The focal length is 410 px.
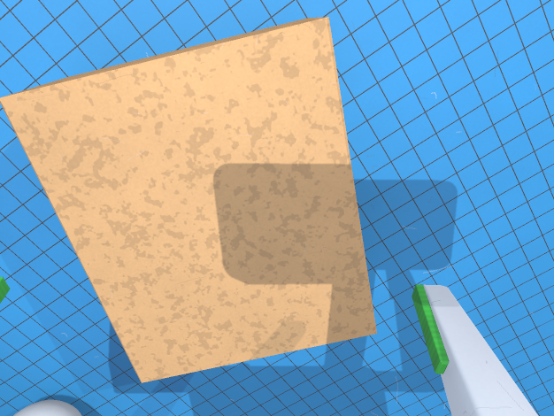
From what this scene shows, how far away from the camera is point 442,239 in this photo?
185 millimetres

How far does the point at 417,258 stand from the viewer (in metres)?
0.189

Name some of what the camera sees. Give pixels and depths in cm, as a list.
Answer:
- box [208, 196]: 12.1 cm

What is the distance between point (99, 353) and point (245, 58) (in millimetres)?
166

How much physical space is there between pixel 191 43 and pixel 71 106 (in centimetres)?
5.5

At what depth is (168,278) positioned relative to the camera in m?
0.132

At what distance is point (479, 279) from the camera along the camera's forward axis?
196 millimetres

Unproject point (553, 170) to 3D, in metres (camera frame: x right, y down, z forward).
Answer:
(0.117, -0.016, 0.174)

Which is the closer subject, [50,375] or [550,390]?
[50,375]

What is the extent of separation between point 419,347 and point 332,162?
0.139 metres

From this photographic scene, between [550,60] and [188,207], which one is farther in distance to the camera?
[550,60]

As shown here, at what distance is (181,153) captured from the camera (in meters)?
0.115

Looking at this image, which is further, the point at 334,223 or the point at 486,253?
the point at 486,253

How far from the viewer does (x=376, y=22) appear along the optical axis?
0.480 feet

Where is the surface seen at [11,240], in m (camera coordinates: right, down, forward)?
(-0.113, 0.014, 0.174)

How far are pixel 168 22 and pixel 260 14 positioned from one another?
0.105 ft

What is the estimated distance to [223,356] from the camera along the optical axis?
0.147 meters

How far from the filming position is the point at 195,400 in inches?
8.60
